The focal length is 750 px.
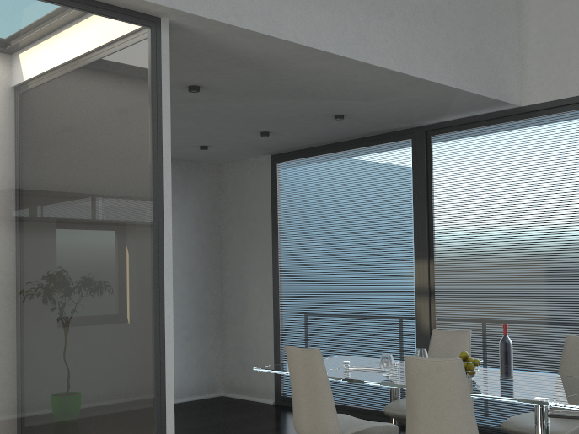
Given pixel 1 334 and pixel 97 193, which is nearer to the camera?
pixel 1 334

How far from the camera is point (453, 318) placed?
6.42 m

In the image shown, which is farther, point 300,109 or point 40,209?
point 300,109

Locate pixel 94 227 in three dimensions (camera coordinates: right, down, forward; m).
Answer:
(-0.91, 0.05, 3.50)

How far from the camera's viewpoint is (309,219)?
25.4 ft

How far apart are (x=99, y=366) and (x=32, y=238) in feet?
2.20

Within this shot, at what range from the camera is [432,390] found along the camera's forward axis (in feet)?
12.2

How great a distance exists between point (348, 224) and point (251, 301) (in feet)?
5.41

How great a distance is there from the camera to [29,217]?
329 cm

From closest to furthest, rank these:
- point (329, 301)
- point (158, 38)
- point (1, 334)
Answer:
point (1, 334) → point (158, 38) → point (329, 301)

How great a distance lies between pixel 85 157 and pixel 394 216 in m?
3.94

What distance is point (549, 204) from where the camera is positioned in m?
5.84

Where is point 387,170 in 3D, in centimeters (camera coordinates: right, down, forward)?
(91, -43, 702)

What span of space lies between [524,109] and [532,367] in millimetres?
2060

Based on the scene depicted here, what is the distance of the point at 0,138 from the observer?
323 cm

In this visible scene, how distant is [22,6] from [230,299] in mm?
5598

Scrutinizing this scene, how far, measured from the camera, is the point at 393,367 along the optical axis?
4680mm

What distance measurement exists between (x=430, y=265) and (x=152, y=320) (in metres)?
3.52

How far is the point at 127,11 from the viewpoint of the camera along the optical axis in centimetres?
371

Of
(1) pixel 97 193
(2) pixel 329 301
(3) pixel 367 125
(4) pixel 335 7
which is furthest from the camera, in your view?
(2) pixel 329 301

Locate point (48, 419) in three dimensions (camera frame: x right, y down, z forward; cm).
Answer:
(-107, 90, 327)

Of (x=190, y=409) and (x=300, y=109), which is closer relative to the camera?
(x=300, y=109)

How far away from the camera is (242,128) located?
671 cm
